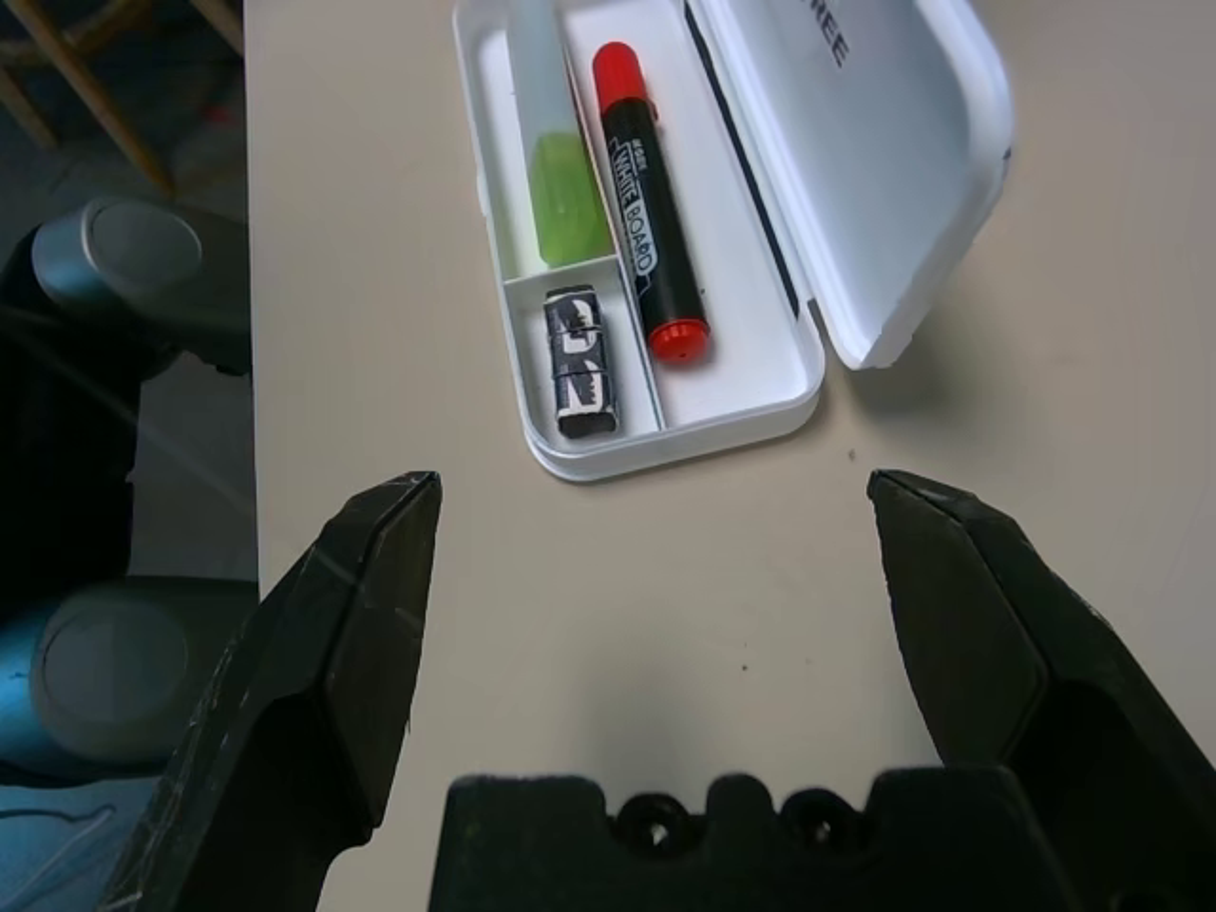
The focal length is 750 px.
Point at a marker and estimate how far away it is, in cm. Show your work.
Position in the image: (669, 293)
Endpoints: (621, 210), (674, 196)
Span in the image = sqrt((674 - 621)**2 + (210 - 196)**2) = 55 px
Actual span ~ 1.7 cm
Depth = focal length * actual span / span in the image = 750 * 1.7 / 55 = 23.2 cm
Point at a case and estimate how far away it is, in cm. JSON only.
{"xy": [838, 133], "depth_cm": 20.1}
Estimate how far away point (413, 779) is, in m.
0.184
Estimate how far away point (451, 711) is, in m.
0.189
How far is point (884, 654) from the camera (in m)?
0.185
